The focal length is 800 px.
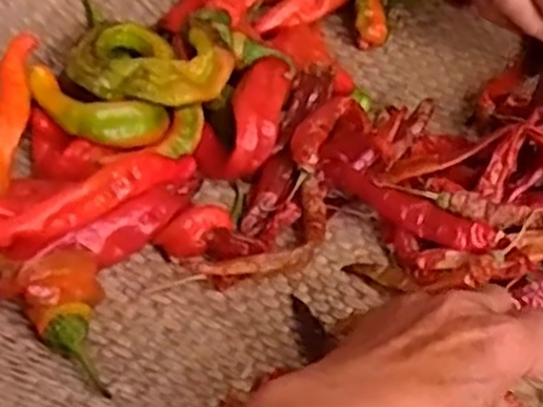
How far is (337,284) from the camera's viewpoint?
0.437m

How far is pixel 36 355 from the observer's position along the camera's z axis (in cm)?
40.0

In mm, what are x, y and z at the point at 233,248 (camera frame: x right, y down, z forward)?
(-19, 24, 430)

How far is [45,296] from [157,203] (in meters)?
0.076

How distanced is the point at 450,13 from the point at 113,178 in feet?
0.997

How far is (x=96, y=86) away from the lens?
17.65 inches

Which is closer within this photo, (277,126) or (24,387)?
(24,387)

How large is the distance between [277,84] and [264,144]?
43 mm

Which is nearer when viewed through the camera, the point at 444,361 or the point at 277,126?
the point at 444,361

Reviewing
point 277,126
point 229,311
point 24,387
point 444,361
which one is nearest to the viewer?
point 444,361

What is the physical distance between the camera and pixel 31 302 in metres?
0.391

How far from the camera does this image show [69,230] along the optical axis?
41.5cm

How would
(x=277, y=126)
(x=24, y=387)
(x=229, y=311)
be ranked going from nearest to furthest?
(x=24, y=387) → (x=229, y=311) → (x=277, y=126)

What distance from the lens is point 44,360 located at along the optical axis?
398mm

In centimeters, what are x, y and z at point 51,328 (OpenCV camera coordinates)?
(-10.2, 5.9, 39.3)

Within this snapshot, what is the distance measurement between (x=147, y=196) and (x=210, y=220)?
1.34 inches

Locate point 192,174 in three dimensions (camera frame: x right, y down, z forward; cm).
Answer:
(-4.2, -1.5, 45.7)

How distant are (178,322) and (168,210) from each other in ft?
0.192

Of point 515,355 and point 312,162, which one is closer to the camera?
point 515,355

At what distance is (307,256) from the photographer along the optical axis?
43.2 cm

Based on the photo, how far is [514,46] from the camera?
56.4 cm

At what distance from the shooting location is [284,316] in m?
0.425

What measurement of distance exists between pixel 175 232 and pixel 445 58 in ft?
0.775
